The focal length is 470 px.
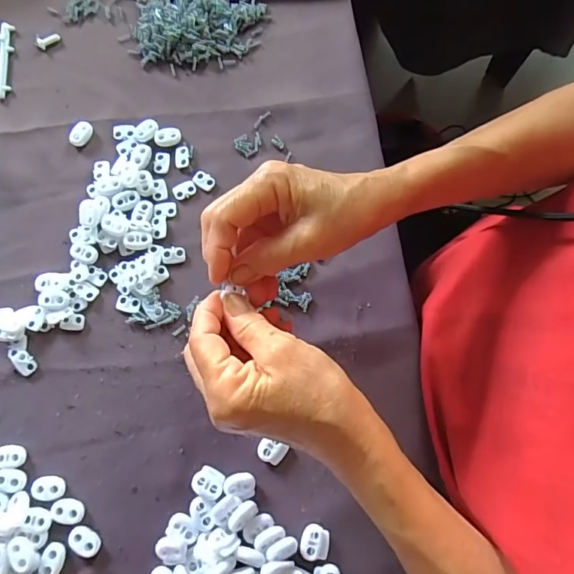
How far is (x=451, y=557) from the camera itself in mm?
248

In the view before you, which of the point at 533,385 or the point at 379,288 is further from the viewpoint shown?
the point at 379,288

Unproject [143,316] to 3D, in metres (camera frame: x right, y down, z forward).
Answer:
(-0.112, 0.021, 0.368)

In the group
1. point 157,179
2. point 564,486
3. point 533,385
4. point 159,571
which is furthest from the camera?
point 157,179

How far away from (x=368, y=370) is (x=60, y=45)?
0.398 meters

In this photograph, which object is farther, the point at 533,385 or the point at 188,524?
the point at 188,524

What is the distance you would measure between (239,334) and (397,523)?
129 millimetres

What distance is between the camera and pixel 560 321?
0.279m

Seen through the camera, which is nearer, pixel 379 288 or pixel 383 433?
pixel 383 433

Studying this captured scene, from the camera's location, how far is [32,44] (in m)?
0.409

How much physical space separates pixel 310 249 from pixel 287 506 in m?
0.193

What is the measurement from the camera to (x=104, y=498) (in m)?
0.350

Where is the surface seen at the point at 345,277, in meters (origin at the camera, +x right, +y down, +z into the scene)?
(0.047, -0.010, 0.375)

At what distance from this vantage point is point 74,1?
415 mm

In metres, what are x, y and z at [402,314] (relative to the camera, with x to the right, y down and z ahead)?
(0.092, 0.020, 0.369)

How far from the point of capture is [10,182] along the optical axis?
1.274ft

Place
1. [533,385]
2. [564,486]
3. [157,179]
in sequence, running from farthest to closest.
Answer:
[157,179]
[533,385]
[564,486]

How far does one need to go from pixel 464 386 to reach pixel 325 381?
0.429 ft

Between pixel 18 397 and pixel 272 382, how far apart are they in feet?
0.749

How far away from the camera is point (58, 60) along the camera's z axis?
412mm

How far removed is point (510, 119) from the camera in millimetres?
309

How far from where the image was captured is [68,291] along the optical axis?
368 millimetres

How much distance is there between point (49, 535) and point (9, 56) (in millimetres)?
398
